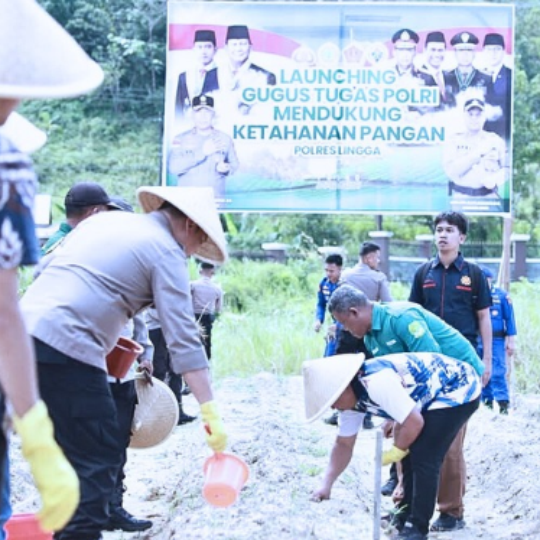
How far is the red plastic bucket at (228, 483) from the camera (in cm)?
492.6
